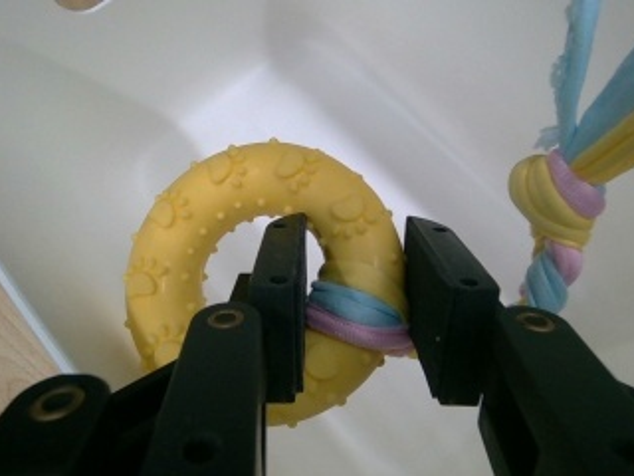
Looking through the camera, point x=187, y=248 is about 100 mm away.
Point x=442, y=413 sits 214 mm from the camera.
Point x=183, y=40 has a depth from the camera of 216 mm.
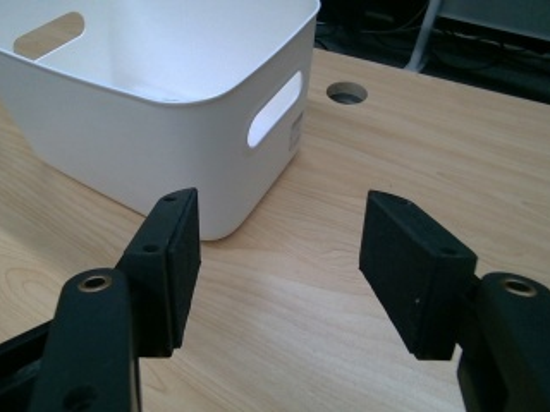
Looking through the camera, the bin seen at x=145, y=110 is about 209 mm away.
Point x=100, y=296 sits 63 mm from the camera.
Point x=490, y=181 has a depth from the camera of 373 mm.
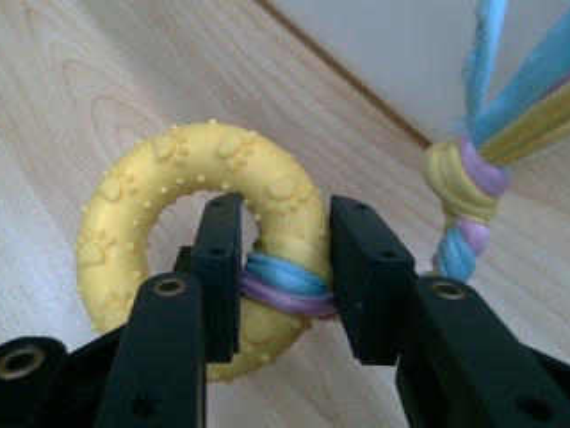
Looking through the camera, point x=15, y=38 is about 191 mm away.
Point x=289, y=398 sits 138 mm from the camera.
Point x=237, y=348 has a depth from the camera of 85 mm.
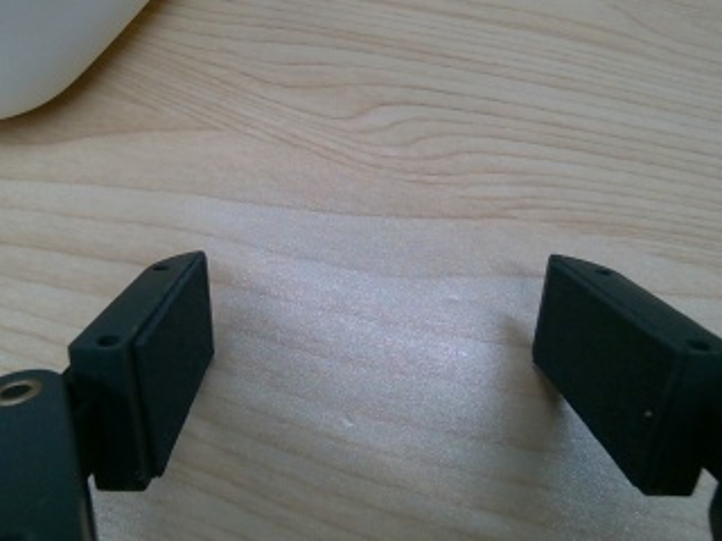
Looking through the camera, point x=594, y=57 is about 154 mm away.
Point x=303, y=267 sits 114 mm from the camera.
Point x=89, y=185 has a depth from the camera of 121 mm.
